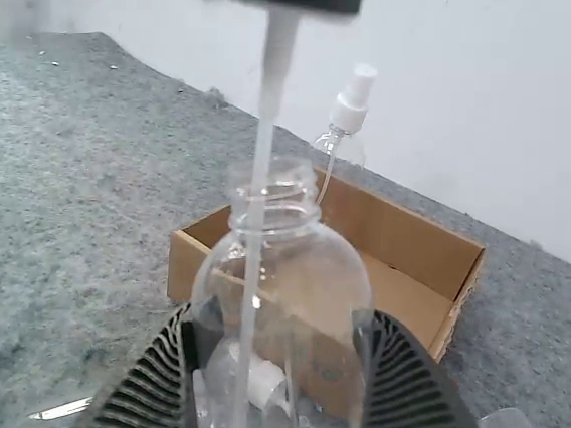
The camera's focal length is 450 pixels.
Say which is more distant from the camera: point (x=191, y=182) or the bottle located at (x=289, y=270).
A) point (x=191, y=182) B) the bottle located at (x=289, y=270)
A) point (x=191, y=182)
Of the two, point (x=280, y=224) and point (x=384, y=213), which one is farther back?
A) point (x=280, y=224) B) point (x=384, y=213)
B) point (x=384, y=213)
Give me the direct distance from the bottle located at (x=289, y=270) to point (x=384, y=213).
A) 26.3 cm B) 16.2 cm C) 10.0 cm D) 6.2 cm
A) 26.3 cm
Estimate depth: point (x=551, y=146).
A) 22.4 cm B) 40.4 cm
B) 40.4 cm
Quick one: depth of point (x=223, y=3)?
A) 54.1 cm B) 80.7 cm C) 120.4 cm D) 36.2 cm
A) 54.1 cm
